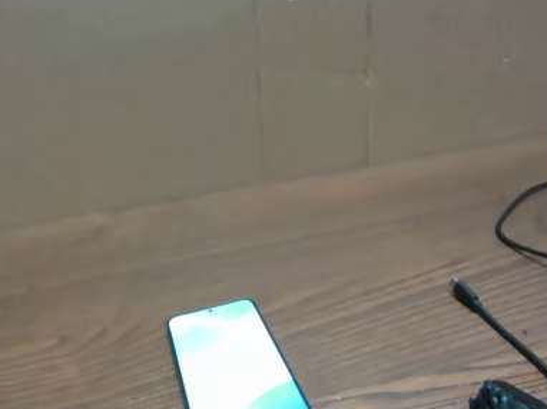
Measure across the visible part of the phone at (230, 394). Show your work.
True span ≈ 7.4 cm
Opposite edges: (187, 408), (292, 376)
Span in pixels = √((292 - 187)² + (408 - 376)²) = 110 px
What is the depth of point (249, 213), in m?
0.562
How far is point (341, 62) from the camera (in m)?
0.591
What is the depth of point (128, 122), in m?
0.578
